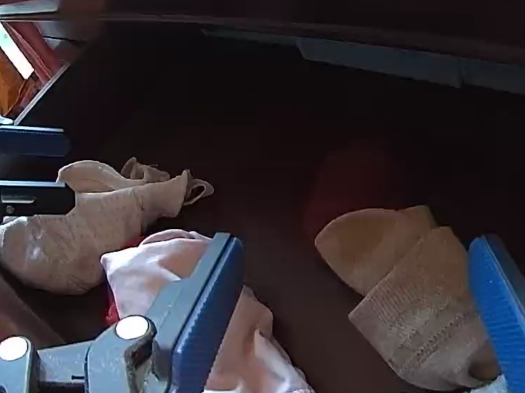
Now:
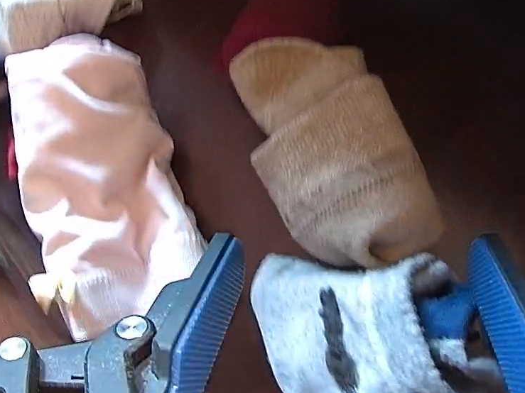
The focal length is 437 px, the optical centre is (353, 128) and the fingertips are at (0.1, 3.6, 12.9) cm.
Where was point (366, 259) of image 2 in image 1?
[468, 381]
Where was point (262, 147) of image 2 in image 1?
[358, 306]
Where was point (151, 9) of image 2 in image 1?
[225, 194]
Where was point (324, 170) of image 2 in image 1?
[417, 315]
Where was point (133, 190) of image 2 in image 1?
[244, 359]
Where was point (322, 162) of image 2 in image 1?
[414, 308]
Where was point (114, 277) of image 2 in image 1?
out of view
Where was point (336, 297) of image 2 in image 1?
out of view
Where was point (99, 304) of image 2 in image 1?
out of view
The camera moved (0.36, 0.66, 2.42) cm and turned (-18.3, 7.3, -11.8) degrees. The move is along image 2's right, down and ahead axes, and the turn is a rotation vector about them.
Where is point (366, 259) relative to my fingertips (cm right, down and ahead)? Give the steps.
Same point in image 1: (468, 381)
Lens distortion: too large to triangulate
Depth ≈ 13.0 cm
Right of the camera = (x − centre x) × depth ÷ focal length = (366 − 353) × 13.0 ÷ 437 = 0.4 cm
Down from the camera = (y − centre y) × depth ÷ focal length = (259 − 128) × 13.0 ÷ 437 = 3.9 cm
From the fingertips = (right, down, depth) − fingertips = (0.4, 3.9, 13.0) − (0.1, 3.6, 12.9) = (0.3, 0.3, 0.1) cm
Between the fingers? yes
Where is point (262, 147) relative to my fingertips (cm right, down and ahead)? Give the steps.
Same point in image 1: (358, 306)
Lens distortion: large, but it mostly cancels out here
Without the rotation = (358, 306) rotated by (18.3, -7.3, 11.8) degrees = (283, 151)
Disparity in x = 283 − 262 = 21 px
Pixels from centre = 283 − 353 = -70 px
Depth = (focal length × move right − pixels from centre × move ahead) ÷ disparity = (437 × 0.36 − (-70) × 2.42) ÷ 21 = (157.32 − (-169.4)) ÷ 21 = 326.72 ÷ 21 = 15.6 cm
Right of the camera = (x − centre x) × depth ÷ focal length = (262 − 353) × 15.6 ÷ 437 = -3.2 cm
Down from the camera = (y − centre y) × depth ÷ focal length = (147 − 128) × 15.6 ÷ 437 = 0.7 cm
From the fingertips = (right, down, depth) − fingertips = (-3.2, 0.7, 15.6) − (0.1, 3.6, 12.9) = (-3.3, -2.9, 2.7) cm
Between the fingers? no
